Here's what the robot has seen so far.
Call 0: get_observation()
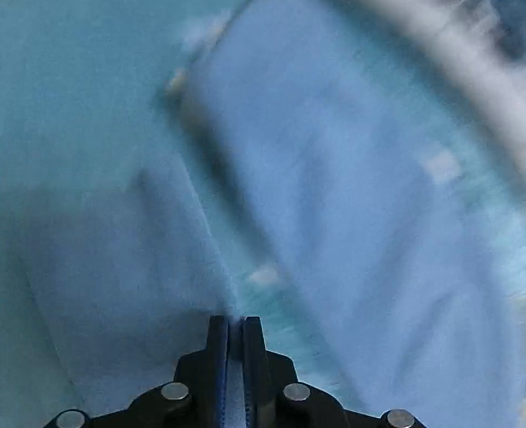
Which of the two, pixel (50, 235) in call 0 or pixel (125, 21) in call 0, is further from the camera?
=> pixel (125, 21) in call 0
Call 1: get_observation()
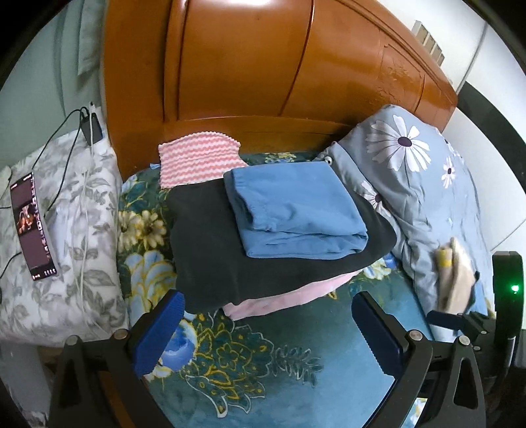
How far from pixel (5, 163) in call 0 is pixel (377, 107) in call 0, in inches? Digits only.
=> 9.5
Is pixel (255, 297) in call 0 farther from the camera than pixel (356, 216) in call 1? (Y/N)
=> N
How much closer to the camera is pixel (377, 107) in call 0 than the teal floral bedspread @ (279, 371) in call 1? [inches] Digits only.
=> 2.1
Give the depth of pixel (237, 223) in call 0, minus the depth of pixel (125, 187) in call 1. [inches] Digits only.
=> -7.2
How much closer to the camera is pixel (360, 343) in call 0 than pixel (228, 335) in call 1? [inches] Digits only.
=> 4.0
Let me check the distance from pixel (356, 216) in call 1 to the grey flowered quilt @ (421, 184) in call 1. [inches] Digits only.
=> 11.9
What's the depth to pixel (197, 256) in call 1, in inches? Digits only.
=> 8.5
